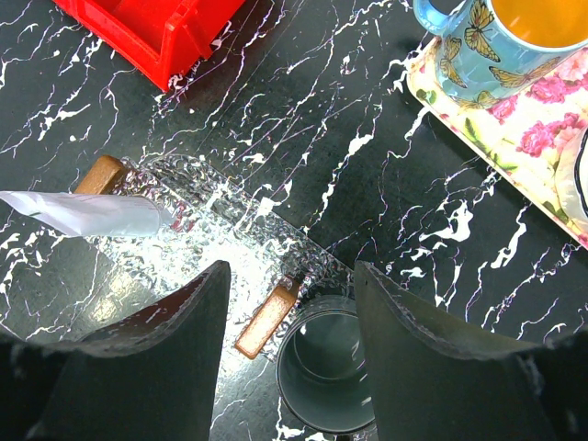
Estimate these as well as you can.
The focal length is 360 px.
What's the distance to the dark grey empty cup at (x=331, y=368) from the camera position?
33.6 cm or so.

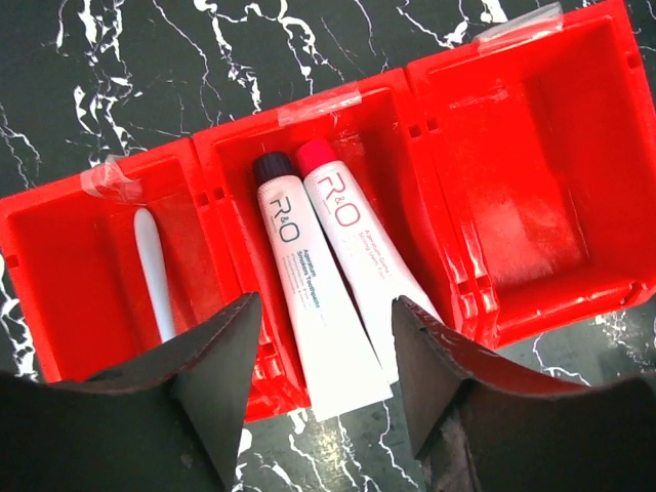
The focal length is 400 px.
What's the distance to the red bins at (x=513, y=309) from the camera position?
25.8 cm or so.

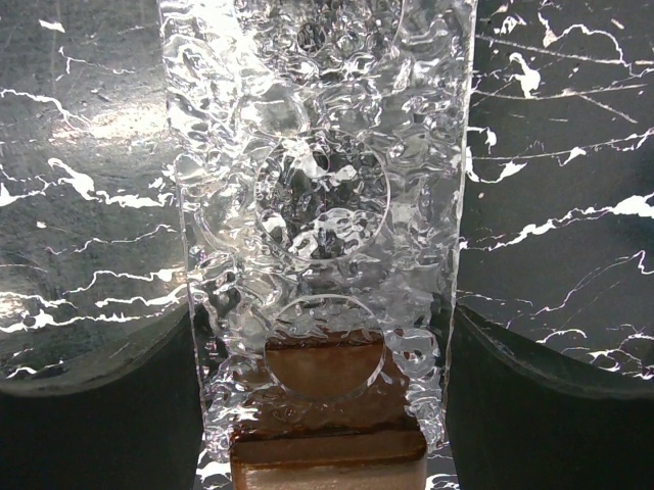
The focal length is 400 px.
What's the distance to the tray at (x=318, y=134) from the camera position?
9.9 cm or so.

